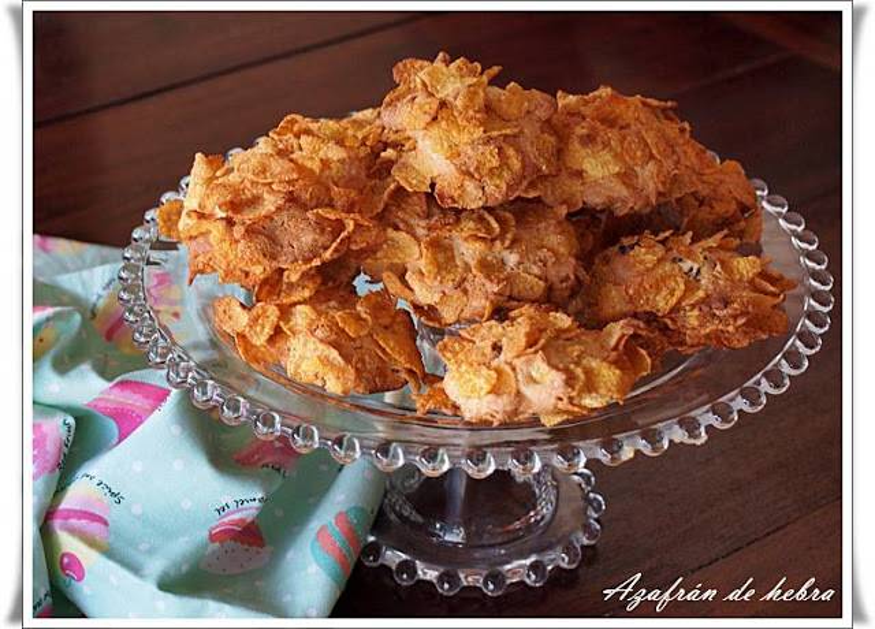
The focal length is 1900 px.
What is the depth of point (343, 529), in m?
0.62
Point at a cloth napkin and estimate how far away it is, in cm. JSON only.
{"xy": [167, 479], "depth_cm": 61.6}
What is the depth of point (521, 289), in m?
0.55
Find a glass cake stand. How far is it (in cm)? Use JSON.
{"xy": [447, 457], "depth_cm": 53.6}
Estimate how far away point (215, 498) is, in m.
0.61
